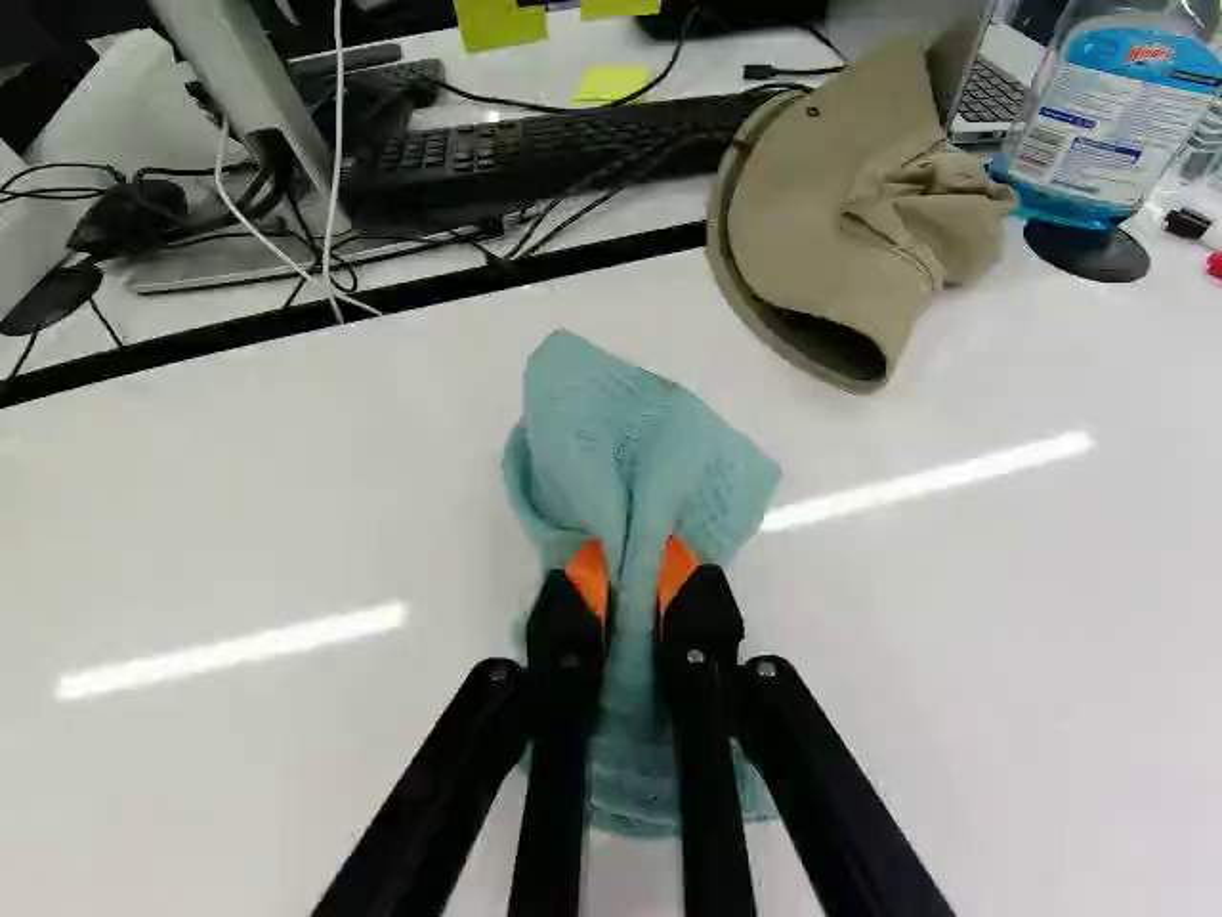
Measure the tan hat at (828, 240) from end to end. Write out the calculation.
Real size ≈ 21.2 cm
Edges: (729, 303), (966, 154)
Apparent size = sqrt((966 - 729)^2 + (303 - 154)^2) = 280 px
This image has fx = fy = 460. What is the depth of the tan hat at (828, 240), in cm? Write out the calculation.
Distance = focal length * real size / apparent size = 460 * 21.2 / 280 = 34.8 cm
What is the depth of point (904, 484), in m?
0.245
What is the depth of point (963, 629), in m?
0.204
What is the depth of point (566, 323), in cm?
32.3
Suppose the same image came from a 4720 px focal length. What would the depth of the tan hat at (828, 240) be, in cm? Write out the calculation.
Distance = focal length * real size / apparent size = 4720 * 21.2 / 280 = 357.4 cm
